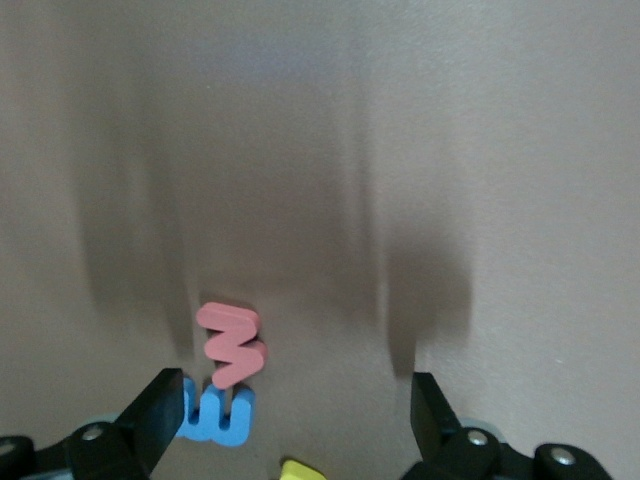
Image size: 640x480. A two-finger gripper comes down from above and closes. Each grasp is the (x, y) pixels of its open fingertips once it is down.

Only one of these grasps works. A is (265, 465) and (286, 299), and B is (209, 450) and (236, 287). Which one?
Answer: B

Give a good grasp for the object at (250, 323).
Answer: [[221, 278], [237, 458]]

